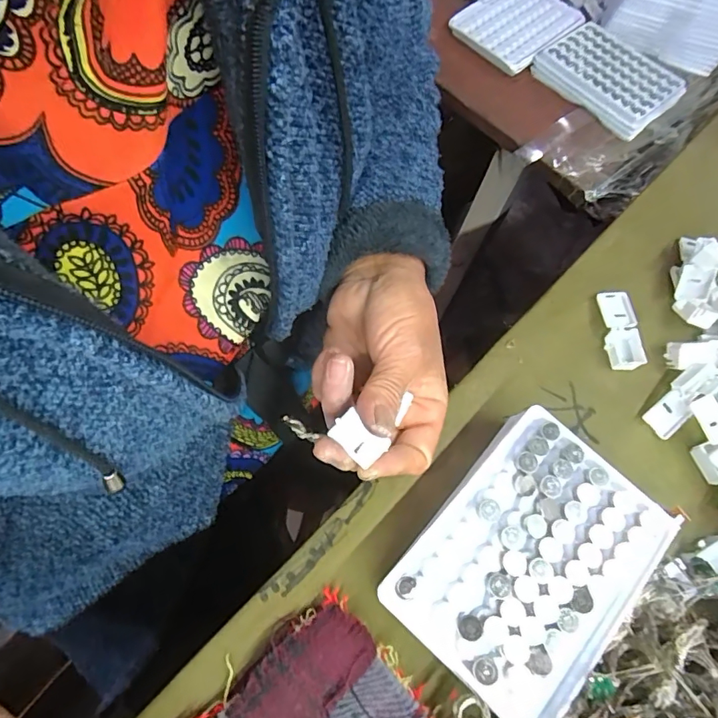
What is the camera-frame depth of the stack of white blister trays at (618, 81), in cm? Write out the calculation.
Opposite edges: (555, 41), (660, 116)
Physical size across the view ≈ 13.1 cm
Apparent size = √((660 - 555)² + (116 - 41)²) = 129 px
Focal length ≈ 480 px
Distance = focal length · physical size / apparent size = 480 · 13.1 / 129 = 48.7 cm
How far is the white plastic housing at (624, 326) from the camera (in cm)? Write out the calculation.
Opposite edges: (609, 291), (630, 371)
Physical size across the view ≈ 5.5 cm
Apparent size = √((630 - 609)² + (371 - 291)²) = 83 px
Distance = focal length · physical size / apparent size = 480 · 5.5 / 83 = 31.8 cm
